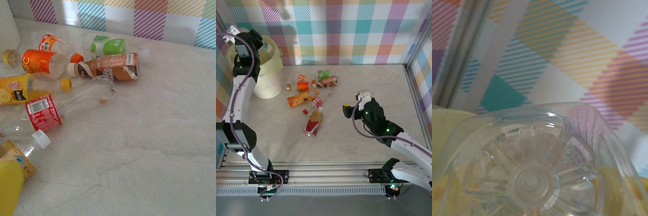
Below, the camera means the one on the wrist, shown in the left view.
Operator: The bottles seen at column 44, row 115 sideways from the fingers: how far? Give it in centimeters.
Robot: 12.9 cm to the left
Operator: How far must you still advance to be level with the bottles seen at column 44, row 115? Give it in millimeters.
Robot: About 222 mm
